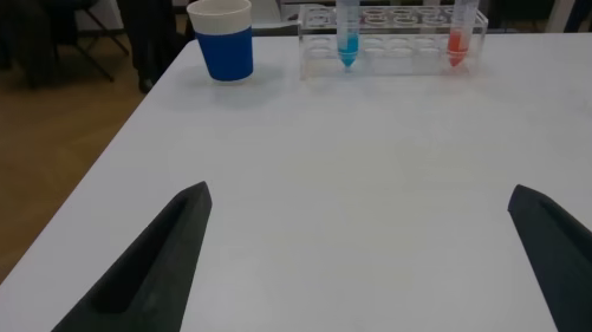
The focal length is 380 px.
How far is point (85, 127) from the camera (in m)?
1.834
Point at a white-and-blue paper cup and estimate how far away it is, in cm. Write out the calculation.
Pixel: (220, 17)
Opposite edges: (198, 41), (250, 39)
Size in pixels = √((250 − 198)² + (41 − 39)²) = 52 px
Actual size ≈ 6.3 cm
Depth = focal length × actual size / size in pixels = 380 × 6.3 / 52 = 46.0 cm
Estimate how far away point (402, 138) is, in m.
0.409
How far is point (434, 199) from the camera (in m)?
0.337
